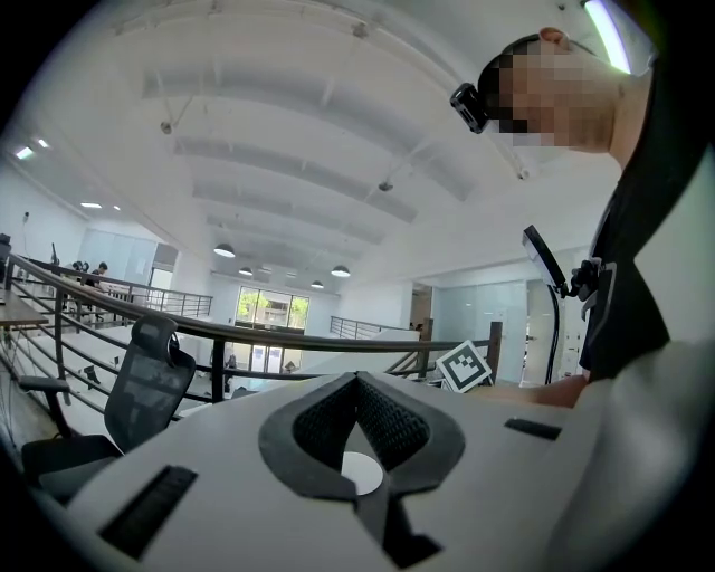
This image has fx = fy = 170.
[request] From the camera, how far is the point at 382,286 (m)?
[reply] roughly 5.33 metres
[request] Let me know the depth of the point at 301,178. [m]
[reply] roughly 2.96 metres
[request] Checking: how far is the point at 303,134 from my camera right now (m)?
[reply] roughly 2.13 metres
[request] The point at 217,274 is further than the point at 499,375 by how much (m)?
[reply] roughly 2.52 metres
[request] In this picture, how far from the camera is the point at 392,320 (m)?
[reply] roughly 4.71 metres
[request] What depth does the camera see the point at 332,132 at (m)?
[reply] roughly 2.02 metres
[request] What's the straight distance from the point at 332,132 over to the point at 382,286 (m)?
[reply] roughly 4.21 metres
